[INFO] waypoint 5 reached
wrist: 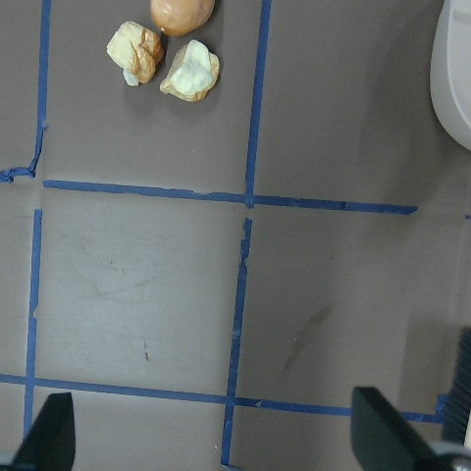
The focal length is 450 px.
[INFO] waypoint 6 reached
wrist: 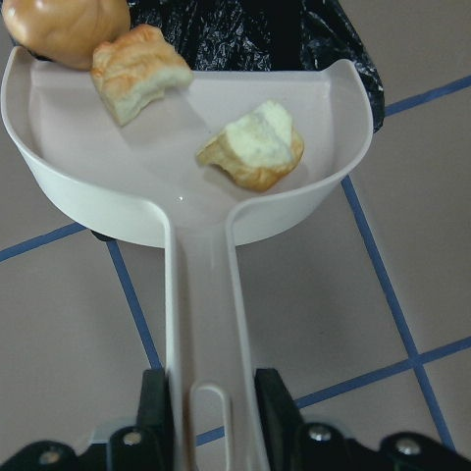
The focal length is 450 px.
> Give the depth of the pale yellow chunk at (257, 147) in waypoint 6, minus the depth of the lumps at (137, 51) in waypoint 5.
-20.2 centimetres.
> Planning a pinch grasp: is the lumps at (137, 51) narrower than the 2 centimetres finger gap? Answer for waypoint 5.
No.
